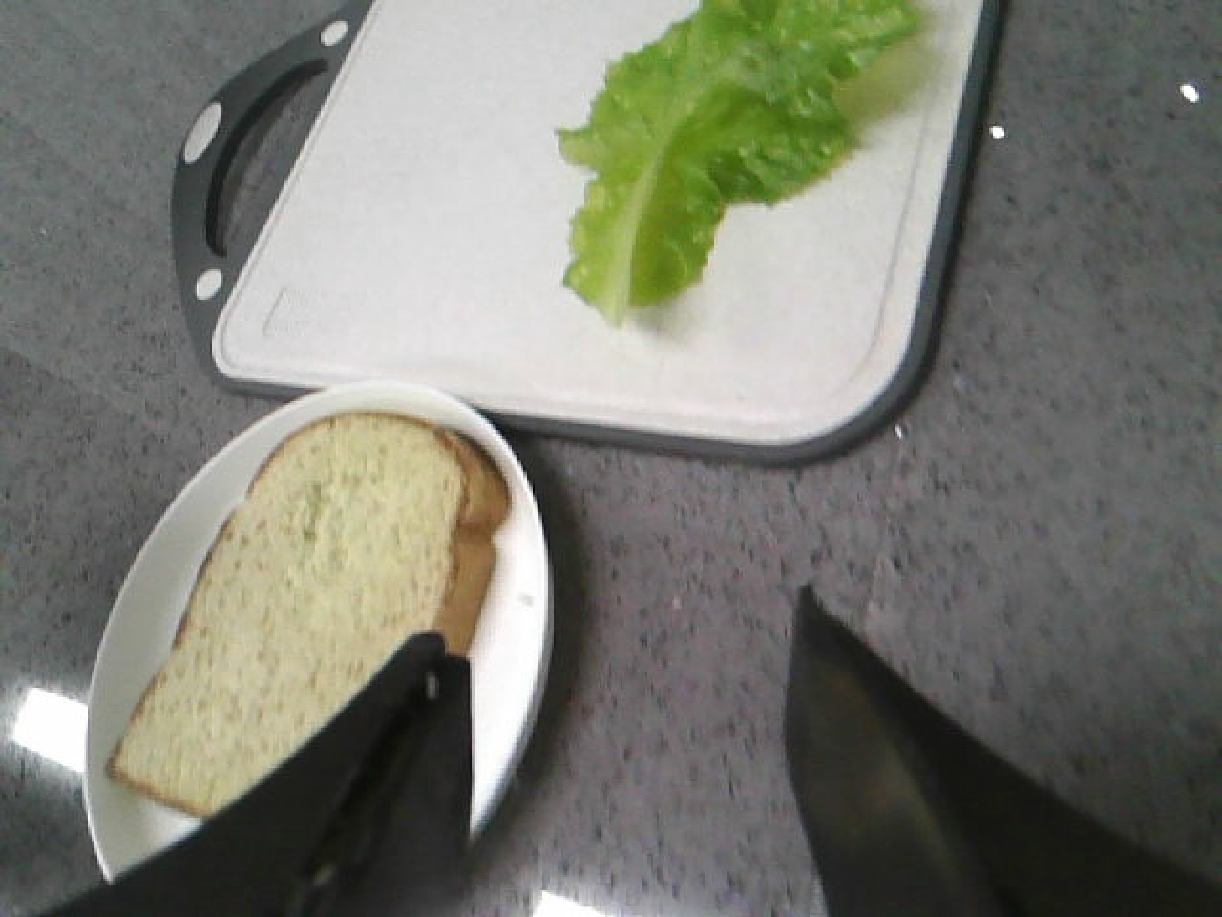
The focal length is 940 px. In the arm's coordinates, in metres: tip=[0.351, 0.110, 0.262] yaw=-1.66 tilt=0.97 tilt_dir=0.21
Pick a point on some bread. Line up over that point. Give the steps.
Bread: pixel (354, 549)
Where the gripper would land: (877, 852)
Error right in the image ≈ -0.151 m
Error up in the image ≈ 0.100 m
Image right, in the arm's axes = (cos(yaw), sin(yaw)) = (cos(-1.66), sin(-1.66)) = (-0.089, -0.996)
Image up, in the arm's axes = (-sin(yaw), cos(yaw)) = (0.996, -0.089)
Move = error right × image right + error up × image up = -0.151 × (-0.089, -0.996) + 0.100 × (0.996, -0.089) = (0.113, 0.141) m
New position = tip + move = (0.351, 0.110) + (0.113, 0.141) = (0.464, 0.251) m
Length of the move = √(0.113² + 0.141²) = 0.181 m
Lined up already (within 0.02 m)? 0.181 ≥ 0.02, so no
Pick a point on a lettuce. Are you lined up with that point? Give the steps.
Lettuce: pixel (718, 115)
Where the gripper would land: (877, 852)
Error right in the image ≈ -0.010 m
Error up in the image ≈ 0.234 m
Image right, in the arm's axes = (cos(yaw), sin(yaw)) = (cos(-1.66), sin(-1.66)) = (-0.089, -0.996)
Image up, in the arm's axes = (-sin(yaw), cos(yaw)) = (0.996, -0.089)
Move = error right × image right + error up × image up = -0.010 × (-0.089, -0.996) + 0.234 × (0.996, -0.089) = (0.234, -0.011) m
New position = tip + move = (0.351, 0.110) + (0.234, -0.011) = (0.585, 0.099) m
Length of the move = √(0.234² + (-0.011)²) = 0.234 m
Lined up (within 0.02 m)? 0.234 ≥ 0.02, so no
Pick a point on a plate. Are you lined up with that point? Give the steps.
Plate: pixel (510, 648)
Where the gripper would land: (877, 852)
Error right in the image ≈ -0.098 m
Error up in the image ≈ 0.062 m
Image right, in the arm's axes = (cos(yaw), sin(yaw)) = (cos(-1.66), sin(-1.66)) = (-0.089, -0.996)
Image up, in the arm's axes = (-sin(yaw), cos(yaw)) = (0.996, -0.089)
Move = error right × image right + error up × image up = -0.098 × (-0.089, -0.996) + 0.062 × (0.996, -0.089) = (0.070, 0.092) m
New position = tip + move = (0.351, 0.110) + (0.070, 0.092) = (0.421, 0.202) m
Length of the move = √(0.070² + 0.092²) = 0.116 m
Lined up (within 0.02 m)? 0.116 ≥ 0.02, so no
